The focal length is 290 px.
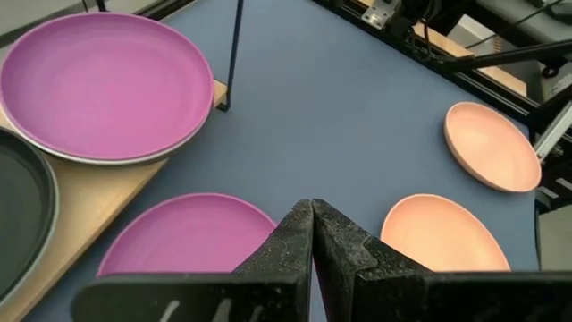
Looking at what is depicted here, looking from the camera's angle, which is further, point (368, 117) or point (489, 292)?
point (368, 117)

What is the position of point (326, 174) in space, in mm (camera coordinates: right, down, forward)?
(55, 16, 418)

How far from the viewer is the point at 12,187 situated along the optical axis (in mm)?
243

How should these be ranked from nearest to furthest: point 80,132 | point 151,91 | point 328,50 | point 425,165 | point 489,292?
1. point 489,292
2. point 80,132
3. point 151,91
4. point 425,165
5. point 328,50

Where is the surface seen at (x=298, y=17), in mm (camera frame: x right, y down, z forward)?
(22, -308, 607)

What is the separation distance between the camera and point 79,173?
0.28 metres

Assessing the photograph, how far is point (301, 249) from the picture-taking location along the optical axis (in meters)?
0.07

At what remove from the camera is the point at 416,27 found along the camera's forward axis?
67.7 cm

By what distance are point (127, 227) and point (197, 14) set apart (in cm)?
40.1

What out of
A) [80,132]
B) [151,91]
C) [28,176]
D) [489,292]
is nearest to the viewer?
[489,292]

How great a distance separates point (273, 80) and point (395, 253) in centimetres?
45.9

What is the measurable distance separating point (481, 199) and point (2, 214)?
60.1cm

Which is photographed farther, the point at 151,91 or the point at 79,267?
the point at 151,91

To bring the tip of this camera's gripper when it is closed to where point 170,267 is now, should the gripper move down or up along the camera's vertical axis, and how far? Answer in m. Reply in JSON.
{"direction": "down", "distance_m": 0.089}

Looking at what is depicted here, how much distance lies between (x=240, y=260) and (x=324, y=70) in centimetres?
37.6

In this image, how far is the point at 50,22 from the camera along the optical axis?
1.005 ft

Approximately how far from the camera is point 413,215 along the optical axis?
0.41 meters

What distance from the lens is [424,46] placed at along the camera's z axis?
652 mm

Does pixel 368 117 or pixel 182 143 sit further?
pixel 368 117

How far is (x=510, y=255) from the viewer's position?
0.43 metres

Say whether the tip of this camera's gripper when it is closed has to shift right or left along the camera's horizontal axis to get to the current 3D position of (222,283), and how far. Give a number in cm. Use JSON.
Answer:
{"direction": "left", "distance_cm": 1.8}

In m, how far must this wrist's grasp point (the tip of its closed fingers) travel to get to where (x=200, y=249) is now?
0.24

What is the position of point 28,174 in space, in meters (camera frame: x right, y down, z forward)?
(-0.226, 0.010, 0.249)

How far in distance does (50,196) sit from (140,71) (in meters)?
0.17

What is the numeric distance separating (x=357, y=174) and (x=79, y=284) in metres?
0.35

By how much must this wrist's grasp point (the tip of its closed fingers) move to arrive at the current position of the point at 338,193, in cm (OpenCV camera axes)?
(6.0, 2.3, 29.7)

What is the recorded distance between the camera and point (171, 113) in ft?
1.06
